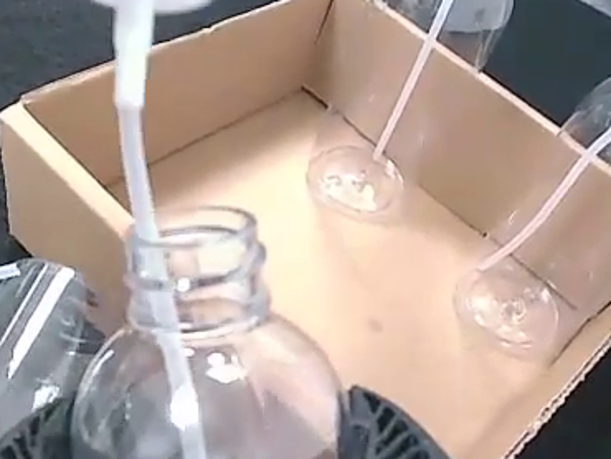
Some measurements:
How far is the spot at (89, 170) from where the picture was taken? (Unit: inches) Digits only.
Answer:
10
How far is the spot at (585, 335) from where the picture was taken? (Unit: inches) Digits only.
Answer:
10
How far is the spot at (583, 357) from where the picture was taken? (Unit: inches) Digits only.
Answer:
8
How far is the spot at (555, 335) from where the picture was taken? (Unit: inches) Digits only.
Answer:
10
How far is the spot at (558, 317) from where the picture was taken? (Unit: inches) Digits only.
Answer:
10
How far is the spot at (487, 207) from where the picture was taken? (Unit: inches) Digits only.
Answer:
11
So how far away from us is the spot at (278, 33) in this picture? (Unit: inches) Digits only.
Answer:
11
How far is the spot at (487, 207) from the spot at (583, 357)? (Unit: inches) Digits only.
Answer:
3
